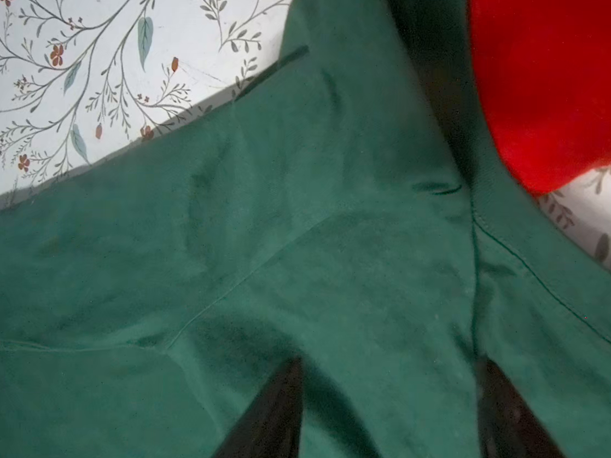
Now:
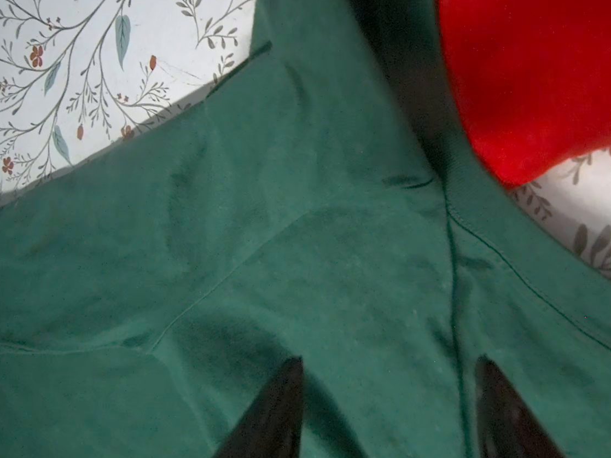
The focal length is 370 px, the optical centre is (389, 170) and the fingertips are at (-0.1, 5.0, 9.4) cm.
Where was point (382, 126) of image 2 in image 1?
[414, 133]
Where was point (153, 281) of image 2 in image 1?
[170, 281]
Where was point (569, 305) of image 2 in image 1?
[591, 312]
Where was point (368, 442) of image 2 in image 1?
[385, 446]
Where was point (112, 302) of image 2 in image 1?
[127, 301]
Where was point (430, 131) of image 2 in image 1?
[460, 138]
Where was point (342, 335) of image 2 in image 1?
[363, 339]
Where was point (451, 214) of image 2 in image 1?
[476, 221]
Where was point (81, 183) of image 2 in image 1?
[100, 182]
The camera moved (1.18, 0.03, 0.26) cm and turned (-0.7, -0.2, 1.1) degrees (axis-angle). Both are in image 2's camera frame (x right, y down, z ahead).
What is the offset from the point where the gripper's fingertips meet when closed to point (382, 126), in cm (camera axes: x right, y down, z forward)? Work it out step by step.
Same point in image 1: (414, 133)
Lens distortion: small
With the camera's turn undone = (414, 133) rotated by (0.7, 0.2, -1.1) degrees = (415, 128)
Parallax in x = 415 − 382 = 33 px
Pixels from centre = 415 − 389 = 26 px
Depth = (focal length × move right − pixels from centre × move ahead) ÷ parallax = (370 × 1.18 − 26 × 0.26) ÷ 33 = (436.6 − 6.76) ÷ 33 = 429.84 ÷ 33 = 13.0 cm
Right of the camera ≈ -0.3 cm
Down from the camera ≈ -1.4 cm
From the fingertips = (right, down, depth) − fingertips = (-0.3, -1.4, 13.0) − (-0.1, 5.0, 9.4) = (-0.2, -6.4, 3.6) cm
Between the fingers? no
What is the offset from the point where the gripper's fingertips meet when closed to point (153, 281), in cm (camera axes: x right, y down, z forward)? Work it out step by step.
Same point in image 1: (170, 281)
Lens distortion: small
With the camera's turn undone = (170, 281) rotated by (0.7, 0.2, -1.1) degrees = (175, 280)
Parallax in x = 175 − 153 = 22 px
Pixels from centre = 175 − 389 = -214 px
Depth = (focal length × move right − pixels from centre × move ahead) ÷ parallax = (370 × 1.18 − (-214) × 0.26) ÷ 22 = (436.6 − (-55.64)) ÷ 22 = 492.24 ÷ 22 = 22.4 cm
Right of the camera ≈ -14.3 cm
Down from the camera ≈ 6.3 cm
From the fingertips = (right, down, depth) − fingertips = (-14.3, 6.3, 22.4) − (-0.1, 5.0, 9.4) = (-14.2, 1.3, 13.0) cm
Between the fingers? no
